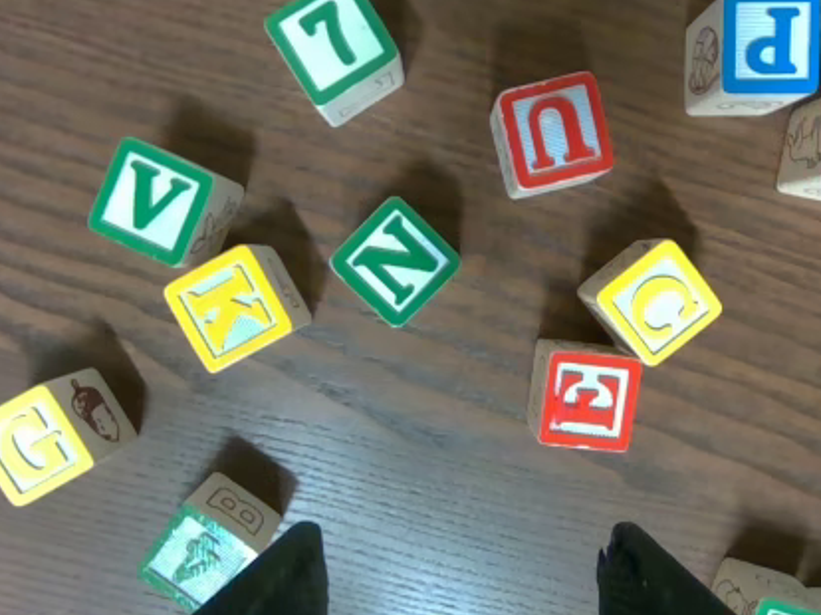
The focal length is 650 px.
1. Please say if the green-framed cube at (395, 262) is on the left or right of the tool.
left
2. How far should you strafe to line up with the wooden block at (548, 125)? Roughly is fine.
right 3 centimeters
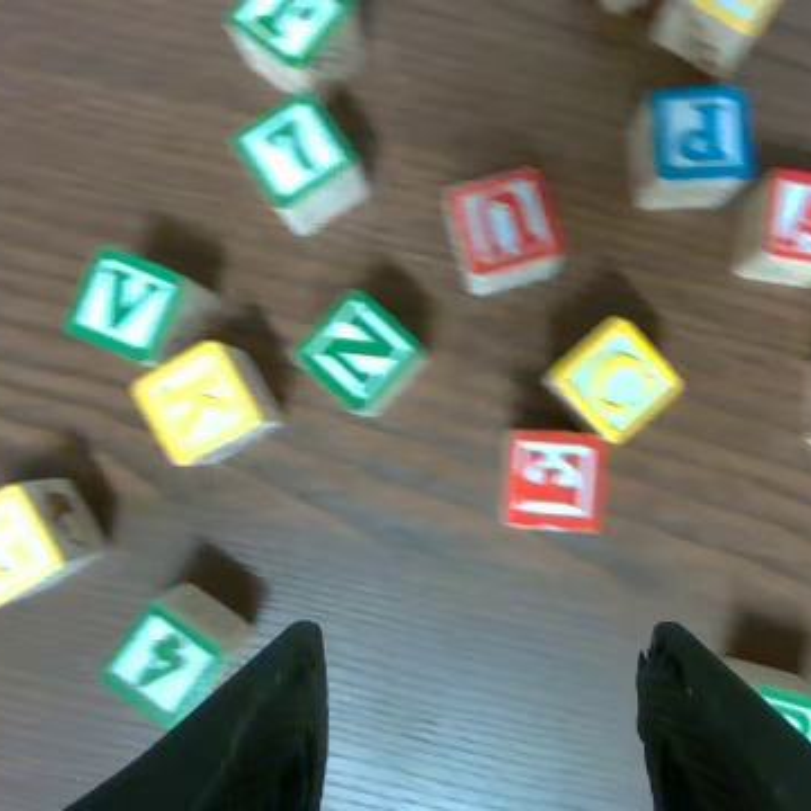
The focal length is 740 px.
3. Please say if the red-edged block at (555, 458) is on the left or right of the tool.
right
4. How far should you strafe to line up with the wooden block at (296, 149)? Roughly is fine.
left 6 centimeters
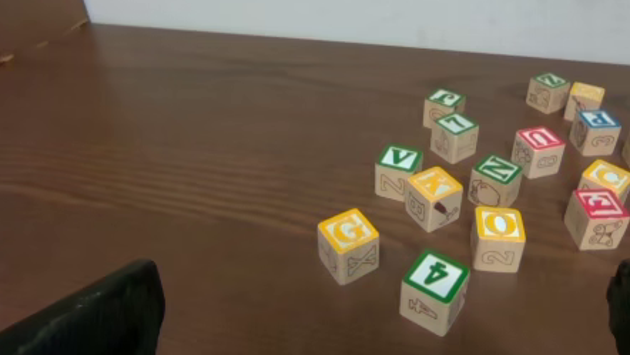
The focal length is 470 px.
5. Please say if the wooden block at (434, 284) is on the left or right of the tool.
right
